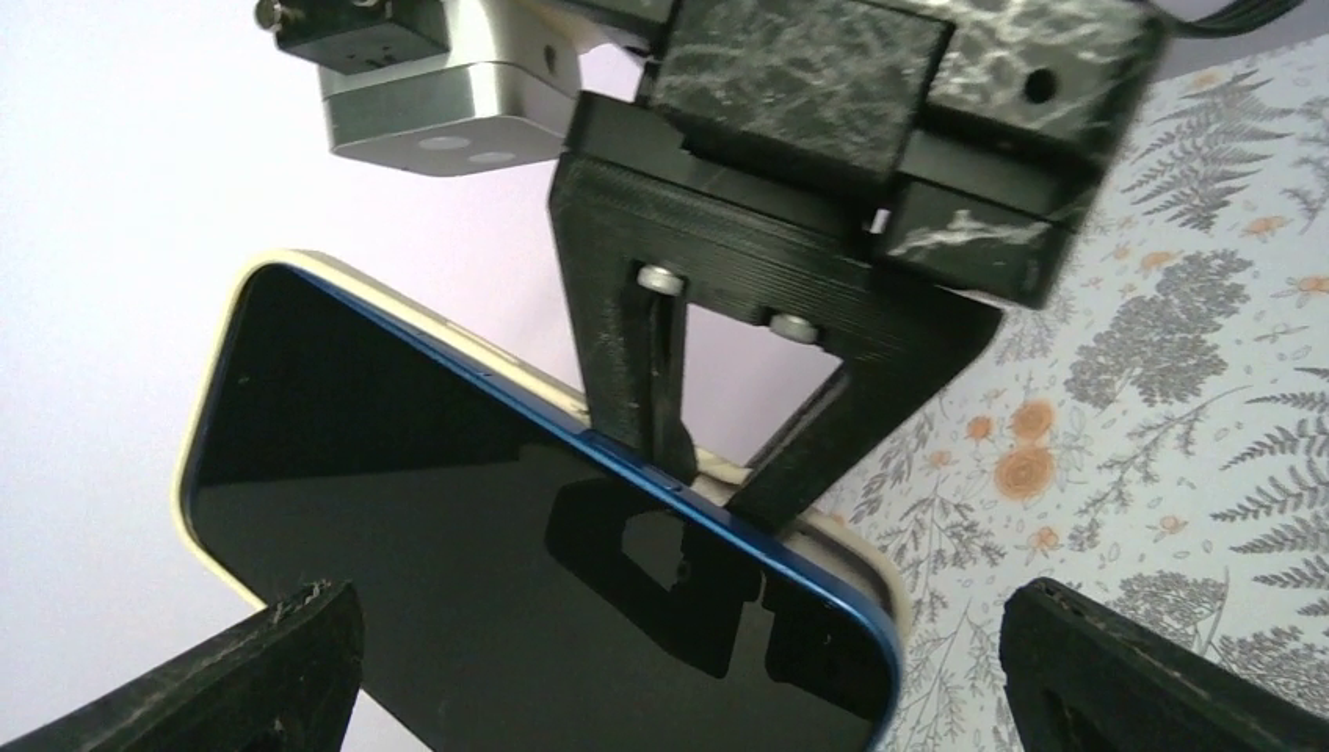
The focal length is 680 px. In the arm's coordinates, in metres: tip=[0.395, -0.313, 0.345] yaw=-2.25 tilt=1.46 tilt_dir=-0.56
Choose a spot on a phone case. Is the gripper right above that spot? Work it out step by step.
Phone case: pixel (818, 539)
Spot straight below the gripper: (807, 696)
Offset right in the image ≈ 0.012 m
Offset up in the image ≈ 0.022 m
Image right, in the arm's axes = (cos(yaw), sin(yaw)) = (cos(-2.25), sin(-2.25)) = (-0.628, -0.778)
Image up, in the arm's axes = (-sin(yaw), cos(yaw)) = (0.778, -0.628)
Move = offset right × image right + offset up × image up = 0.012 × (-0.628, -0.778) + 0.022 × (0.778, -0.628) = (0.010, -0.023) m
New position = tip + move = (0.395, -0.313) + (0.010, -0.023) = (0.405, -0.336) m
Distance to move = √(0.010² + (-0.023)²) = 0.025 m
Lined up (within 0.02 m)? 0.025 ≥ 0.02, so no
